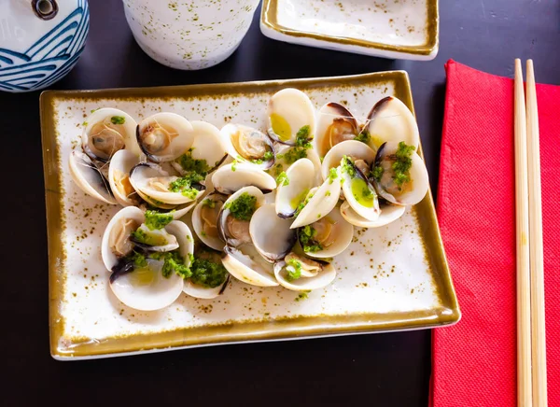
the open clam shell at <153, 278> est. width:
5.0 centimetres.
length estimate for the rectangular ceramic plate at <243, 313>:
22.0 centimetres.
the open clam shell at <153, 278> depth (from camera):
45.9 centimetres.
depth reading for the rectangular ceramic plate at <243, 313>:
46.0 centimetres.
